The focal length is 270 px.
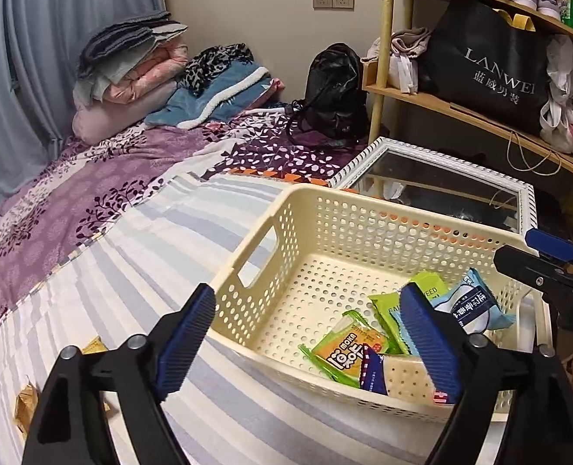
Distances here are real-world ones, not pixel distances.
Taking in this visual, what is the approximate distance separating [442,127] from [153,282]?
94.5 centimetres

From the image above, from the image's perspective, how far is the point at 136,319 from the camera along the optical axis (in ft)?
1.008

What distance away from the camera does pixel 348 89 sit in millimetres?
691

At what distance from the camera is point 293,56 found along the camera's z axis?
96.2 cm

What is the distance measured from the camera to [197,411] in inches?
8.64

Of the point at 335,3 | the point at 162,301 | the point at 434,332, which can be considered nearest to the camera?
the point at 434,332

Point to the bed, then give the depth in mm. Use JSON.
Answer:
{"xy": [134, 244], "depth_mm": 439}

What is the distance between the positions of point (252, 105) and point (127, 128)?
2.069ft

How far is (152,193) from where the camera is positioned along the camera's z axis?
67.7cm

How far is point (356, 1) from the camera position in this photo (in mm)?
653

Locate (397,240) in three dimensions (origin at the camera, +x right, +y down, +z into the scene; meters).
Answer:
(0.122, 0.010, 0.277)

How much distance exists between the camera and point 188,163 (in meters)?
0.754

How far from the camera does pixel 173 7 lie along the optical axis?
3.545ft

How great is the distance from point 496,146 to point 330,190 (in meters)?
0.789

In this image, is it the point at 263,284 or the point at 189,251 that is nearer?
the point at 263,284

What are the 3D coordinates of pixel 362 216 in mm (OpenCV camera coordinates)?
(84, -17, 286)

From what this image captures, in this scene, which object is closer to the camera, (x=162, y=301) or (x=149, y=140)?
(x=162, y=301)

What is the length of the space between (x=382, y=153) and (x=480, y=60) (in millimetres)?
337
